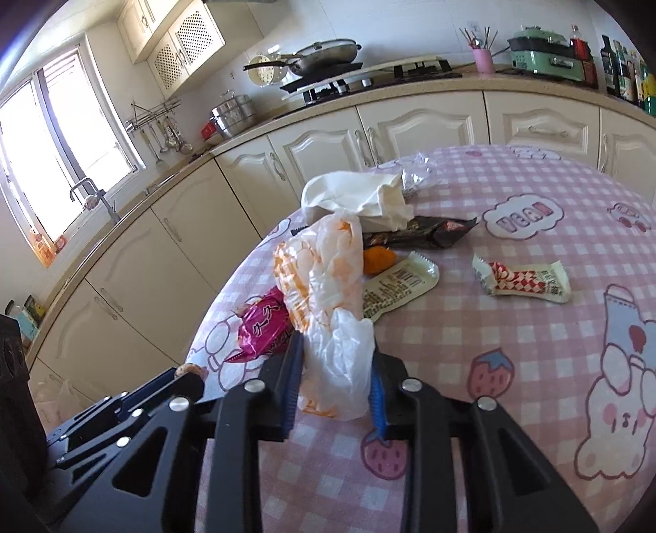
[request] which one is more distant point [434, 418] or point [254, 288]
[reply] Point [254, 288].
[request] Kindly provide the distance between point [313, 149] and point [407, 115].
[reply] 0.385m.
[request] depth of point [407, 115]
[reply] 0.633m.
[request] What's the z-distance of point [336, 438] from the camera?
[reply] 0.114m.
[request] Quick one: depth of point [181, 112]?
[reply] 1.316m.
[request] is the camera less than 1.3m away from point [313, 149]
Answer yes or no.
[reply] Yes.
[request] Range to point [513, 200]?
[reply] 0.193m.
